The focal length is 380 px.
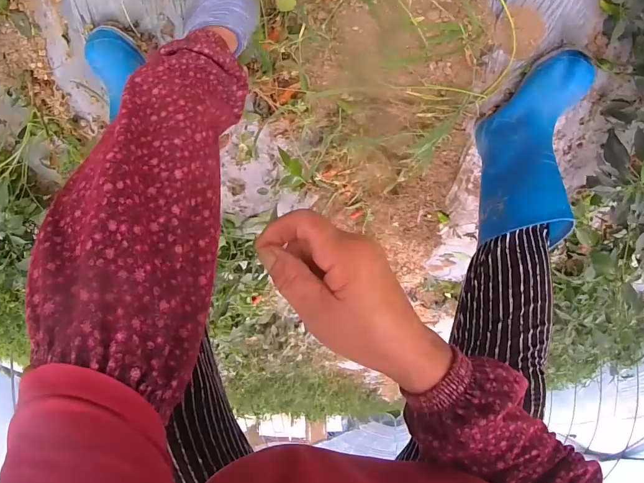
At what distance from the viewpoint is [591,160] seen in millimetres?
580

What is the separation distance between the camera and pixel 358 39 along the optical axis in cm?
47.0

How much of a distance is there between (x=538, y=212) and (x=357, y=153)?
0.443m

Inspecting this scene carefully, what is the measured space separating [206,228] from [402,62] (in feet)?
1.283

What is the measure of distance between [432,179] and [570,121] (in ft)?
1.021

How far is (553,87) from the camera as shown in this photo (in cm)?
40.2

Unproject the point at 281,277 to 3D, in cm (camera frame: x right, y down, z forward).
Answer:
(-2.5, 2.2, 23.4)

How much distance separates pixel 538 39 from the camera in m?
0.388

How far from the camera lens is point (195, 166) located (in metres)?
0.236

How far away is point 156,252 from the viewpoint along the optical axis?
0.628ft

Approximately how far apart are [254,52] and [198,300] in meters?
0.408

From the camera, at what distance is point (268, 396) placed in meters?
2.347

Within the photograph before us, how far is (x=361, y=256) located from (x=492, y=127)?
38.6 centimetres

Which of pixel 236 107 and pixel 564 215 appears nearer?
pixel 236 107

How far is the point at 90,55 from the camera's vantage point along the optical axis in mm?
389

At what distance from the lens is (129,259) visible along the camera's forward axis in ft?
0.558

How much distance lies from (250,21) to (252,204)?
448 millimetres

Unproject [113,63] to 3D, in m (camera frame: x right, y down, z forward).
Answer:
(-0.297, -0.226, 0.424)

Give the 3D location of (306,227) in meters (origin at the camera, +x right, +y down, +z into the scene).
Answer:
(-0.009, -0.009, 0.230)
